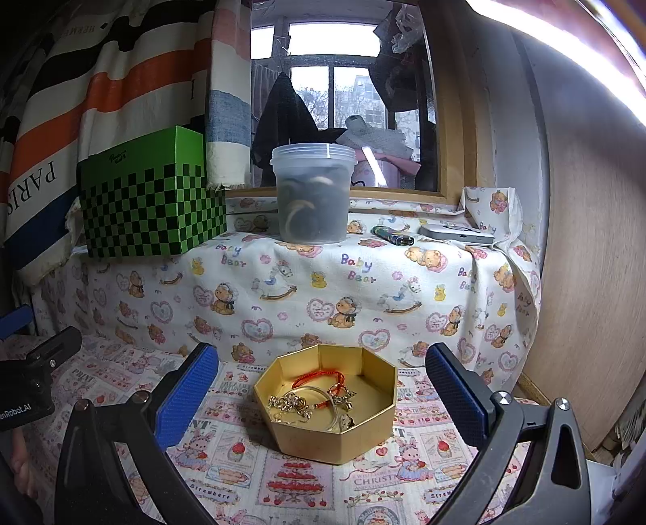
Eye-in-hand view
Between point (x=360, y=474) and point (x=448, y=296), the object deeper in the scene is point (x=448, y=296).
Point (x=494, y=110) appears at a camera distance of 10.9 inches.
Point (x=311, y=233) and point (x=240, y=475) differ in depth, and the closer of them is point (x=240, y=475).
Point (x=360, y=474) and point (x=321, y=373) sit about 5.2 inches from each other.
